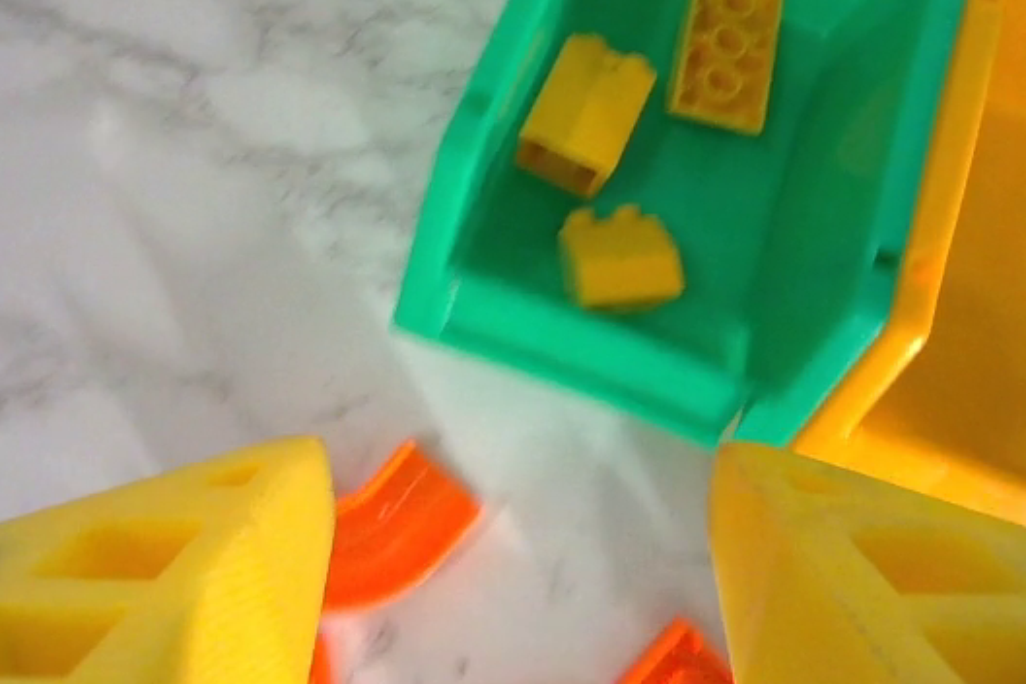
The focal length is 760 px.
As the camera sees it, how much left or right, up or down, and forward or back does the yellow square plastic brick seen at (622,259) need to travel to get to the yellow-orange bin seen at (1011,418)? I need it in inches.
Answer: 5.6 to the right, 2.3 down and 1.3 forward
In the photo, is the yellow-orange bin seen at (1011,418) further right or further left than the yellow lego seen at (591,98)?
Answer: right
Is the width of the yellow lego seen at (591,98) small enough for fingers that open to 3 inches?
Answer: Yes.
Check this for me: is the yellow square plastic brick seen at (622,259) wider than 0.7 inches?
Answer: Yes.
Considering only the image's vertical axis, to reach the yellow lego seen at (591,98), which way does the yellow square plastic brick seen at (622,259) need to move?
Answer: up
